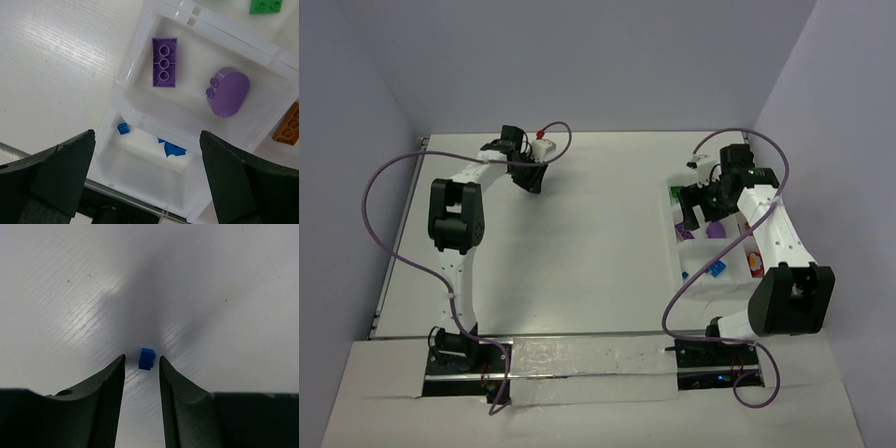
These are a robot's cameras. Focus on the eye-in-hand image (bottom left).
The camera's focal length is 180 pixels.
* **the tiny blue lego at (147, 358) depth (from camera) (inches):** 5.8
* **the tiny blue lego at (147, 358) size along longest axis (inches):** 0.7
* **width across the tiny blue lego at (147, 358) (inches):** 0.5
